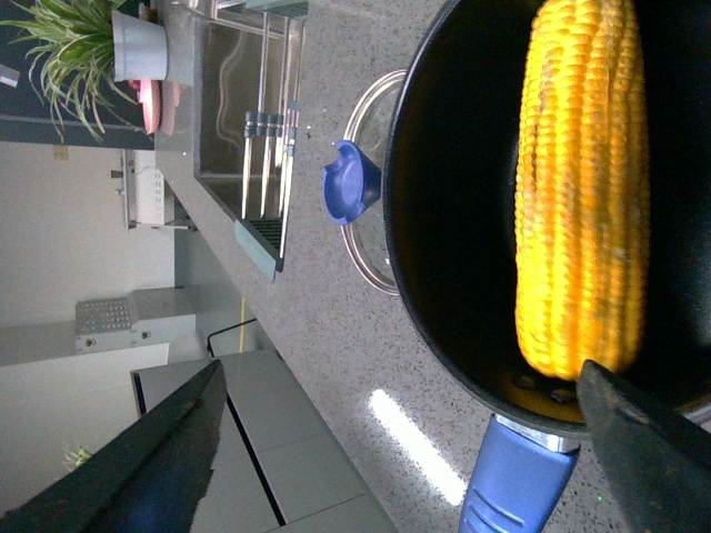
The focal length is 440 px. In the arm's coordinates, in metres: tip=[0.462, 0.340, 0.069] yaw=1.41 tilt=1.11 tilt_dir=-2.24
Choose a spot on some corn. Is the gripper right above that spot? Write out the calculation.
Corn: pixel (583, 167)
Where the gripper would land: (697, 320)
Offset right in the image: about -0.023 m
Offset up in the image: about 0.058 m
Image right, in the arm's axes = (cos(yaw), sin(yaw)) = (cos(1.41), sin(1.41)) = (0.160, 0.987)
Image up, in the arm's axes = (-sin(yaw), cos(yaw)) = (-0.987, 0.160)
Move = offset right * image right + offset up * image up = -0.023 * (0.160, 0.987) + 0.058 * (-0.987, 0.160) = (-0.061, -0.013) m
Goal = tip + move = (0.462, 0.340) + (-0.061, -0.013) = (0.401, 0.327) m
Distance to move = sqrt((-0.061)^2 + (-0.013)^2) = 0.062 m
Lined up (within 0.02 m)? 0.062 >= 0.02, so no
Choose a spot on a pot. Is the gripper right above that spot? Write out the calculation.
Pot: pixel (450, 161)
Where the gripper would land: (697, 320)
Offset right in the image: about -0.096 m
Offset up in the image: about 0.071 m
Image right, in the arm's axes = (cos(yaw), sin(yaw)) = (cos(1.41), sin(1.41)) = (0.160, 0.987)
Image up, in the arm's axes = (-sin(yaw), cos(yaw)) = (-0.987, 0.160)
Move = offset right * image right + offset up * image up = -0.096 * (0.160, 0.987) + 0.071 * (-0.987, 0.160) = (-0.085, -0.083) m
Goal = tip + move = (0.462, 0.340) + (-0.085, -0.083) = (0.377, 0.257) m
Distance to move = sqrt((-0.085)^2 + (-0.083)^2) = 0.119 m
Lined up (within 0.02 m)? 0.119 >= 0.02, so no
